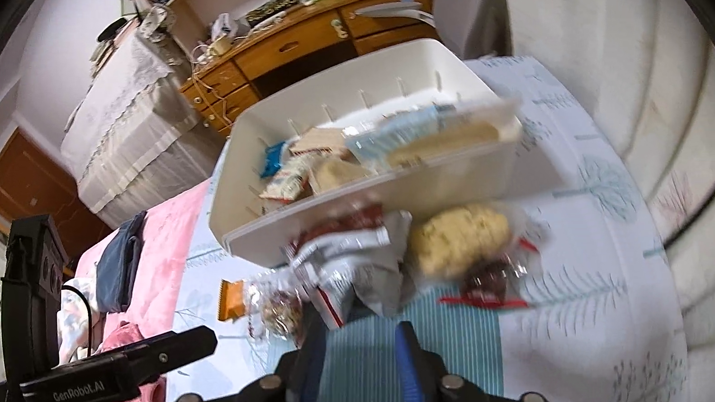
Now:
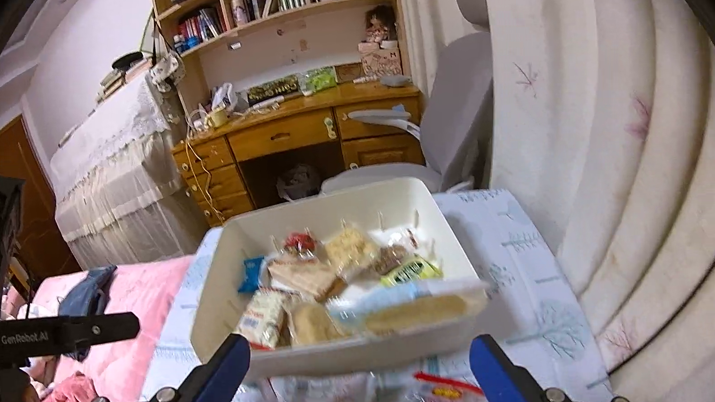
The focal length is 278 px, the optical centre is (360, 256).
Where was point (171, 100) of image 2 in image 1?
[168, 46]
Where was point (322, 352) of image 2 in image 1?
[346, 195]
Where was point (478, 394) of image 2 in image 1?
[529, 248]
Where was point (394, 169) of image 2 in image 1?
hidden
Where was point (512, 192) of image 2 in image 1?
[538, 59]
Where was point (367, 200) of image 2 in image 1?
[383, 65]
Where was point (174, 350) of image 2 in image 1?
[202, 255]
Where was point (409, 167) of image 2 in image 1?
hidden
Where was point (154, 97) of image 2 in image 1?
[149, 49]
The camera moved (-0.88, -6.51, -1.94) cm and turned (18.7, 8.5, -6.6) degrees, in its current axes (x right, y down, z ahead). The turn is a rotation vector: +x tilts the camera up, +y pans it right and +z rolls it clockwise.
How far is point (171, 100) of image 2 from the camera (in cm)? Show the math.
In image 1: (168, 46)
Lens distortion: too large to triangulate
Estimated depth ~ 105.8 cm
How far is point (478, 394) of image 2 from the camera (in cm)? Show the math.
In image 1: (529, 248)
Lens distortion: too large to triangulate
Estimated depth ~ 25.5 cm
